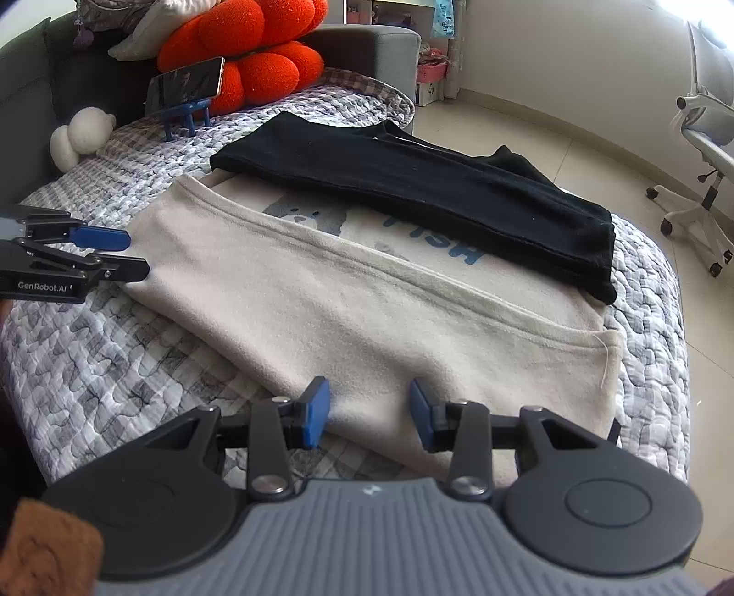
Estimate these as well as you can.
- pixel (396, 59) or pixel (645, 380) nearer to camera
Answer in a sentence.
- Depth-wise, of pixel (396, 59) and pixel (645, 380), the nearer is pixel (645, 380).
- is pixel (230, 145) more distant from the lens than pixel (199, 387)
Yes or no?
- Yes
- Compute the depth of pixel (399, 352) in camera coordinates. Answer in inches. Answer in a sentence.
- The picture puts pixel (399, 352) at a depth of 6.9 inches.
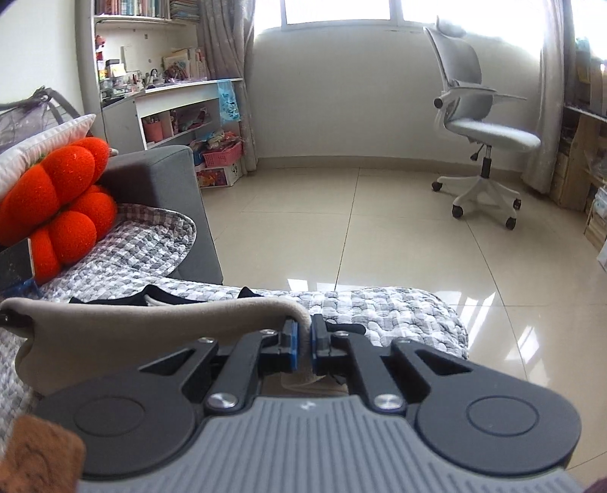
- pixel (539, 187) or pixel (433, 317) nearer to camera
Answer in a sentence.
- Depth-wise, of pixel (539, 187) and pixel (433, 317), the nearer is pixel (433, 317).
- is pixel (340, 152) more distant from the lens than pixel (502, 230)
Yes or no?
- Yes
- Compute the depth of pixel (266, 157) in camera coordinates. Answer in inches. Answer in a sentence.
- The picture puts pixel (266, 157) at a depth of 80.9 inches.
